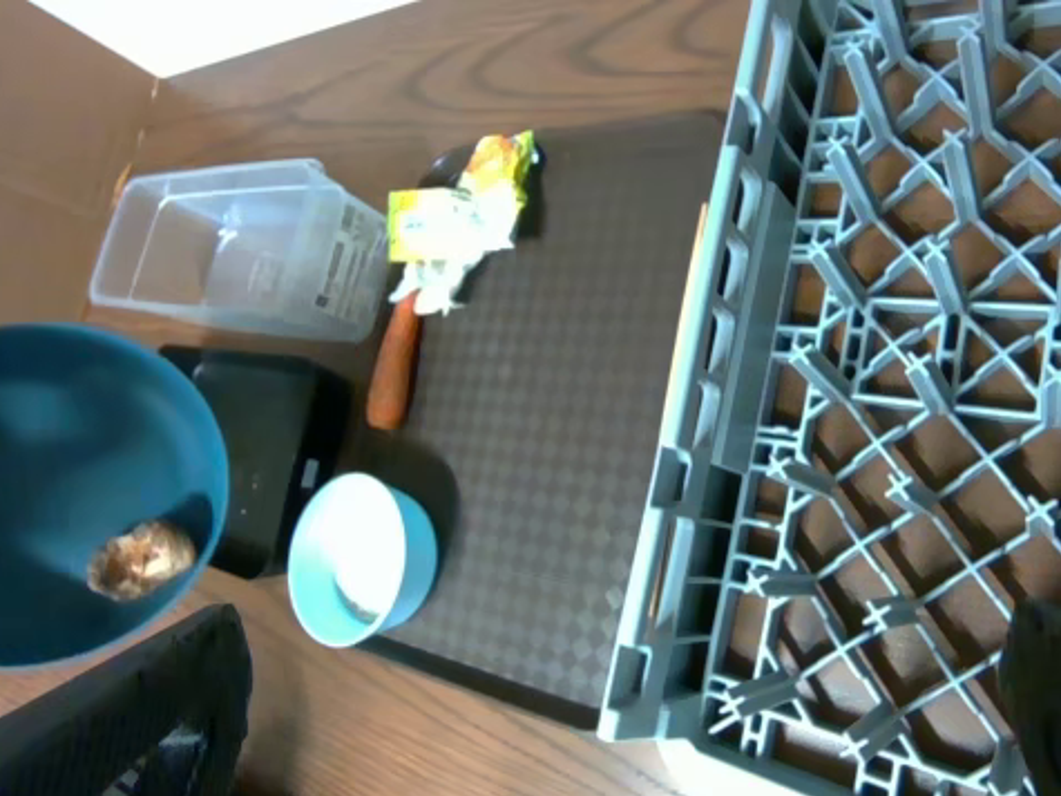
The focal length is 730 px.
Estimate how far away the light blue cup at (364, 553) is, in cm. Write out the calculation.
Actual size ≈ 12.6 cm
Edge pixels: (320, 643), (396, 491)
Size in the image = √((396 − 320)² + (643 − 491)²) = 170 px
Distance from the camera = focal length × actual size ÷ size in the image = 730 × 12.6 ÷ 170 = 54.1 cm
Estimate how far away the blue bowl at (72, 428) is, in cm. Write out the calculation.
Actual size ≈ 19.1 cm
Edge pixels: (77, 327), (77, 656)
Size in the image = 656 − 327 = 329 px
Distance from the camera = focal length × actual size ÷ size in the image = 730 × 19.1 ÷ 329 = 42.4 cm
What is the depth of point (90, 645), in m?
0.414
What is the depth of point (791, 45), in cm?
41.3
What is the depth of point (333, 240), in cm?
57.8
